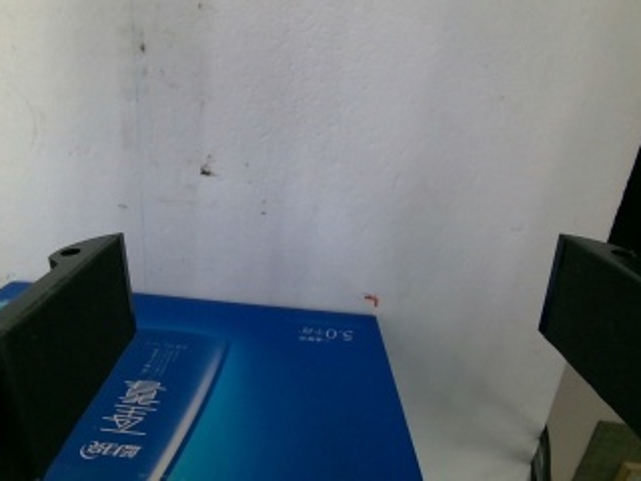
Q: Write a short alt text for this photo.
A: A blue printed box sits against a scuffed white wall, framed by two black gripper fingers.
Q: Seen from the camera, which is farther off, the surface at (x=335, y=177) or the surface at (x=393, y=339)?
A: surface at (x=393, y=339)
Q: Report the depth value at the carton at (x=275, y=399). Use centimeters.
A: 20.5
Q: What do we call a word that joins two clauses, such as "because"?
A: A word that joins clauses is called a conjunction.
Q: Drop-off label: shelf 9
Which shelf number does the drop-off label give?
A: Shelf 9
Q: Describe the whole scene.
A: A blue box with pale printed writing, which appears upside down, stands in front of a white wall with dark specks and smudges. Black gripper fingers reach in from the left and right sides. Part of some other objects can be seen in the lower right corner.
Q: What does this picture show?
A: It shows a gripper's view of a shiny blue box with pale lettering in front of a marked white wall.
